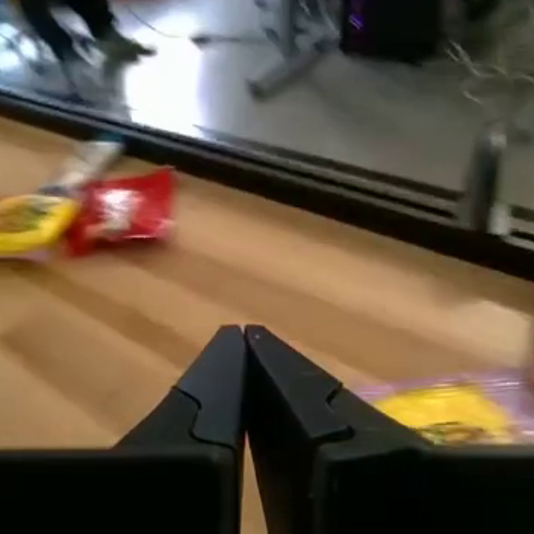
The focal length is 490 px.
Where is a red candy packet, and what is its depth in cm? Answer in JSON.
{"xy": [126, 203], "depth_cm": 33.5}
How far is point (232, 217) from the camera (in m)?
0.327
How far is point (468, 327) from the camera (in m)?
0.239
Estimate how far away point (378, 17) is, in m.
2.507
